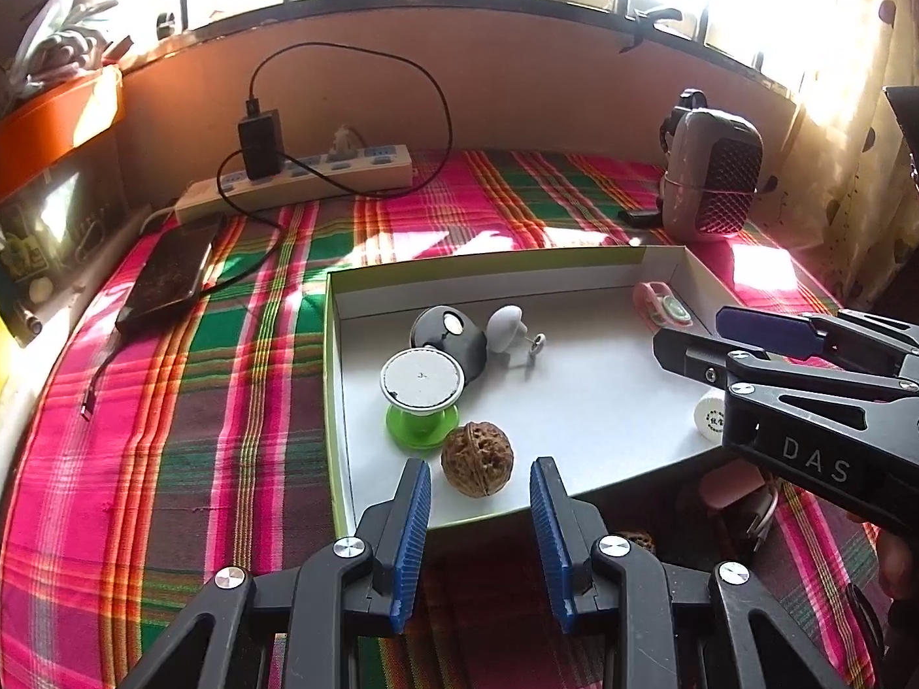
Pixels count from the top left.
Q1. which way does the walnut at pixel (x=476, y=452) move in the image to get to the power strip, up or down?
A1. up

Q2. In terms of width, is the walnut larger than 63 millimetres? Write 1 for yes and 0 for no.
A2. 0

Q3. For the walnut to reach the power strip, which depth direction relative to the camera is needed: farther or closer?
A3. farther

